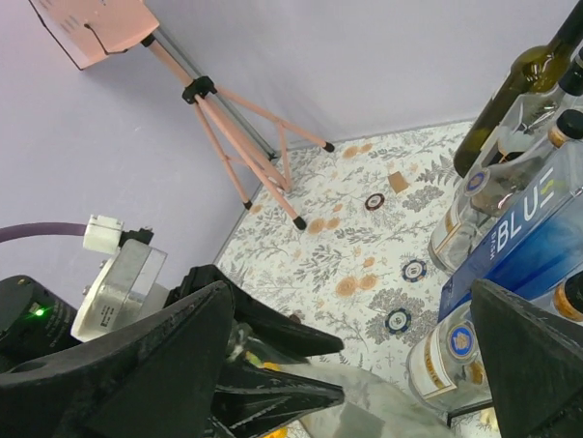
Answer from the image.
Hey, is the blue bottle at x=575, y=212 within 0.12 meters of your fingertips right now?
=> no
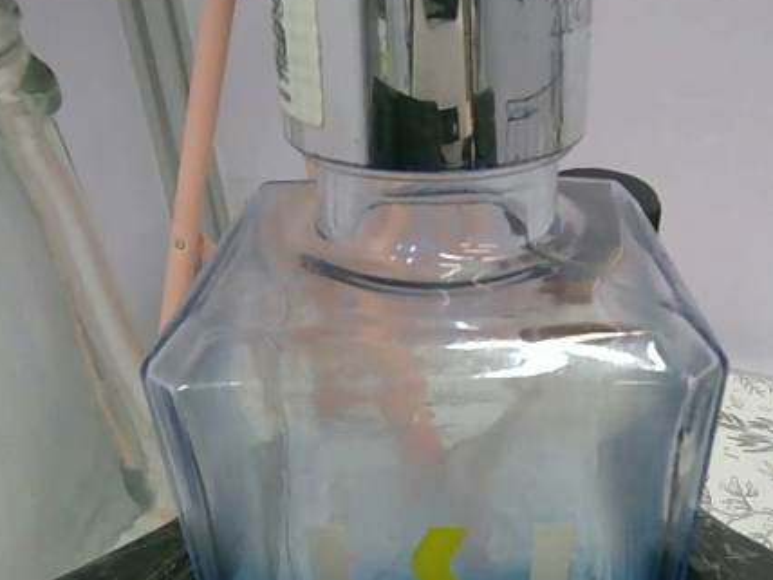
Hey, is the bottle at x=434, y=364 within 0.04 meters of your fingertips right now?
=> no
